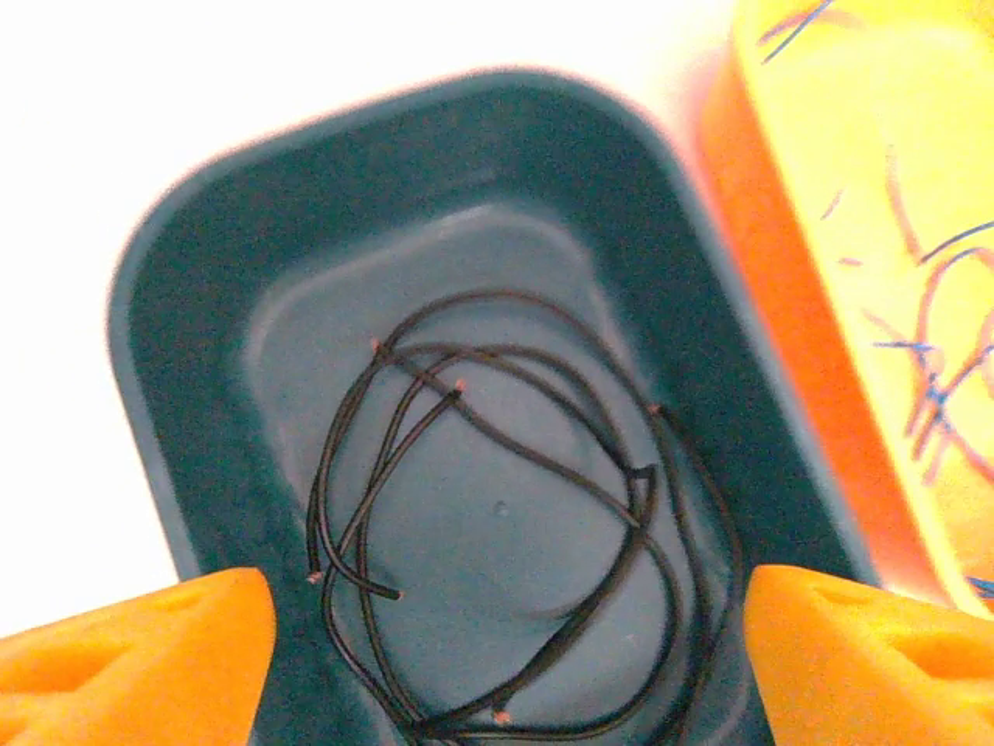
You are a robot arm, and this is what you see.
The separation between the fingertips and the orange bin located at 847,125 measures 0.26 m.
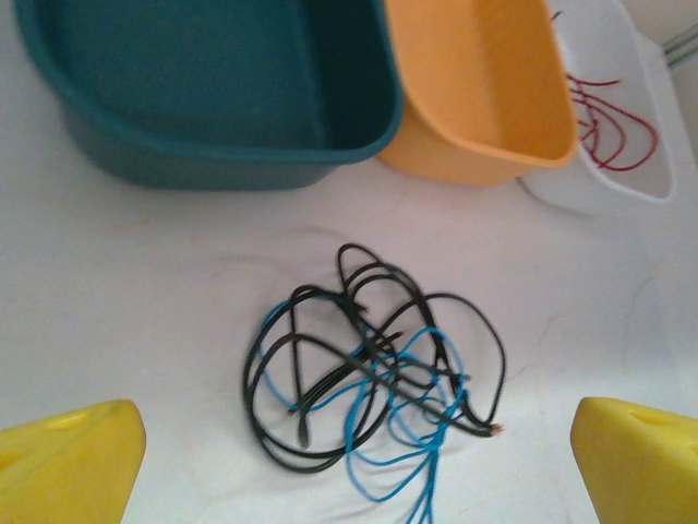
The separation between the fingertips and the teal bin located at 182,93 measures 0.21 m.
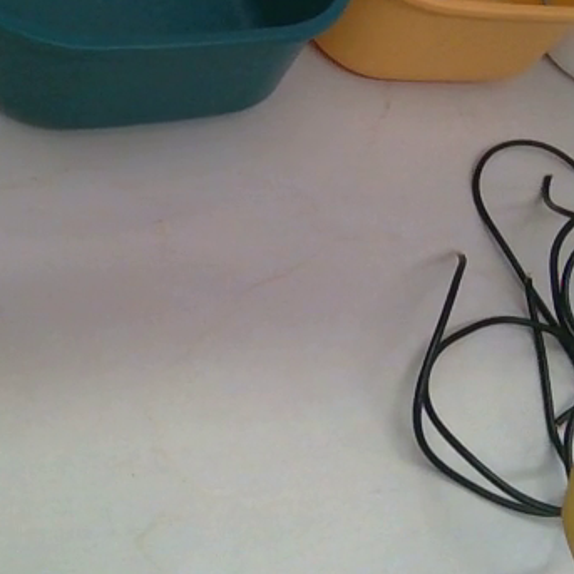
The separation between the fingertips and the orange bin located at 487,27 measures 0.27 m.
